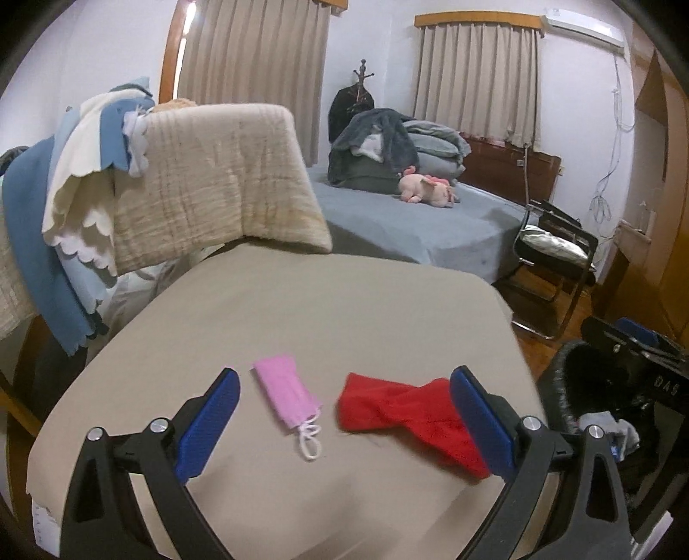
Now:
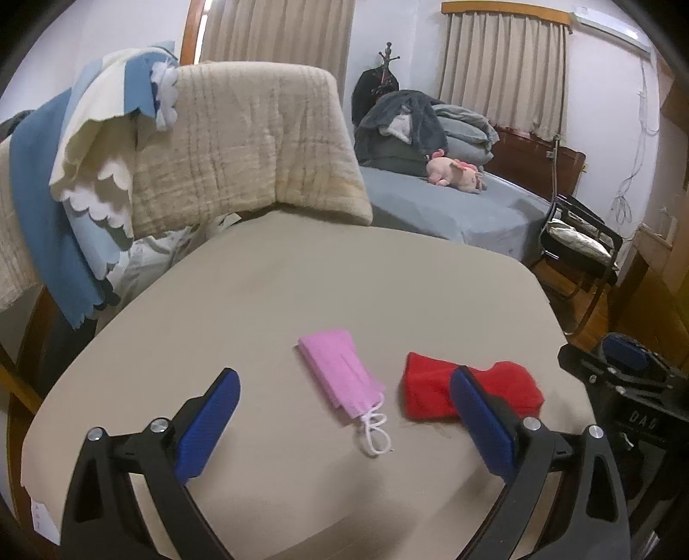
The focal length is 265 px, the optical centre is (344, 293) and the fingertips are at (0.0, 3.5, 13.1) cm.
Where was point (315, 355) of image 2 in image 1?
[263, 376]
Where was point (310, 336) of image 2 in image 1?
[262, 360]
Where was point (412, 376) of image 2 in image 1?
[350, 393]
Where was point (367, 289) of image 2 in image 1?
[318, 316]
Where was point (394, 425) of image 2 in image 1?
[329, 435]
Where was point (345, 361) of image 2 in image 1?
[286, 381]
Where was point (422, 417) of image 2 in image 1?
[354, 428]
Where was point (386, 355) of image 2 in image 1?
[329, 375]
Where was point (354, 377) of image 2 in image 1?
[293, 395]
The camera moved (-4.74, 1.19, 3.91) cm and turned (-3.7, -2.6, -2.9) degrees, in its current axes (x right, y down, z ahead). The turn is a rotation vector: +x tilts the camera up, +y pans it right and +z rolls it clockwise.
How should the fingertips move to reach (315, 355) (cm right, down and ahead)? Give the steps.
Same point in image 1: (263, 376)
Lens distortion: too large to triangulate
Estimated depth: about 21.5 cm
Right of the camera: about -2.5 cm
Down from the camera: about 5.1 cm
From the fingertips = (right, down, depth) - fingertips = (-2.5, 5.1, 21.5) - (0.0, 3.5, 13.1) = (-2.5, 1.6, 8.4) cm
Between the fingers? no
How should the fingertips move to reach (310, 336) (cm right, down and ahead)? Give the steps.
Same point in image 1: (262, 360)
Lens distortion: too large to triangulate
Estimated depth: about 23.0 cm
Right of the camera = (x - centre x) * depth / focal length = (310 - 344) * 23.0 / 265 = -3.0 cm
Down from the camera = (y - centre y) * depth / focal length = (336 - 293) * 23.0 / 265 = 3.7 cm
From the fingertips = (right, down, depth) - fingertips = (-3.0, 3.7, 23.0) - (0.0, 3.5, 13.1) = (-3.0, 0.2, 9.9) cm
Between the fingers? no
